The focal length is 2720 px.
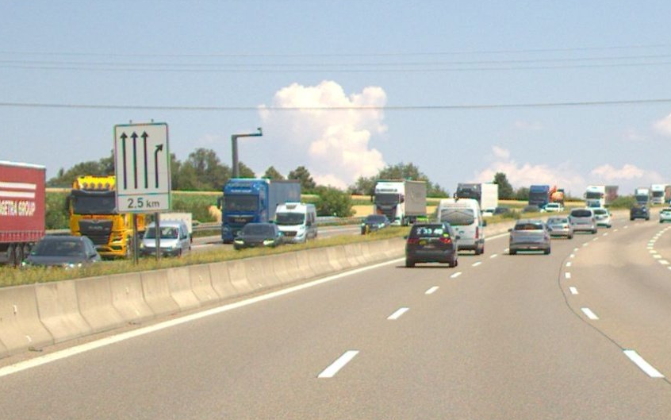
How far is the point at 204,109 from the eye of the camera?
203ft

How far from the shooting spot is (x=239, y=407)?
78.2ft

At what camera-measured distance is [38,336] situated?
3412cm

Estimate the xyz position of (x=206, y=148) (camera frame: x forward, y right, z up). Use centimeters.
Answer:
(6186, -291, 140)

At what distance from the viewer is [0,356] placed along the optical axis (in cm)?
3126

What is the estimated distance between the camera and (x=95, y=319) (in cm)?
3890

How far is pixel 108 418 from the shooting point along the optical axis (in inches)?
884

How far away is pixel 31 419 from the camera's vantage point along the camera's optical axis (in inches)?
880

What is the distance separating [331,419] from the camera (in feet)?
73.9

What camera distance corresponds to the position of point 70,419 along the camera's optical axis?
73.7 feet
